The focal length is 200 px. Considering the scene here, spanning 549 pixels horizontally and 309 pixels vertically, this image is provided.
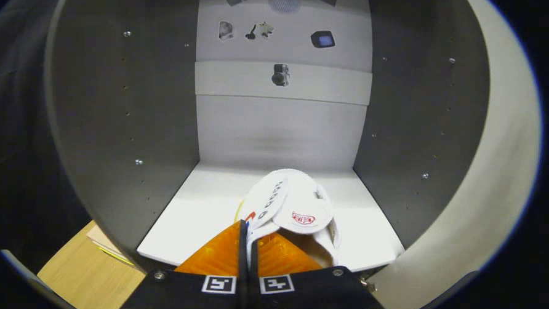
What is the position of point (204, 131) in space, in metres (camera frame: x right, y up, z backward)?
(-0.142, 0.053, -0.388)

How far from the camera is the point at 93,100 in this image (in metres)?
0.111

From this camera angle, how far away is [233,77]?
34.2 centimetres

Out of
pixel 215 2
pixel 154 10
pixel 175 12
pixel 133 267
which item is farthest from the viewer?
pixel 133 267

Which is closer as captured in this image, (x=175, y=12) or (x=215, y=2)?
(x=175, y=12)

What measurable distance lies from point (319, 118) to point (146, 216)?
34.8 cm

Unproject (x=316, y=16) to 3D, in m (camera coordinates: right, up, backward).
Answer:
(0.091, 0.296, -0.295)

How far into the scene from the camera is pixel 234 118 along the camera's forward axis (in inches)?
14.87

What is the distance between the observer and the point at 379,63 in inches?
12.03

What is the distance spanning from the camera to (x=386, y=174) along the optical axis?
303 millimetres

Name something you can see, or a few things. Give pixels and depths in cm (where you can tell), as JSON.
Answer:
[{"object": "pale wooden floor", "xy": [87, 278]}, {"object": "white shoe", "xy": [296, 207]}, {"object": "open shoe cabinet", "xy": [213, 198], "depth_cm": 30.6}]

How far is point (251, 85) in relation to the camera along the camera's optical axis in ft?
1.150

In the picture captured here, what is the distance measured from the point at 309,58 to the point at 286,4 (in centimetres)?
13.8

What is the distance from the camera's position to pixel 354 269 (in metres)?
0.185

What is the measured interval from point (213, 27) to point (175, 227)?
15.66 inches

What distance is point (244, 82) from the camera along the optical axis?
34.7cm

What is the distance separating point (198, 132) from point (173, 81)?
152 mm
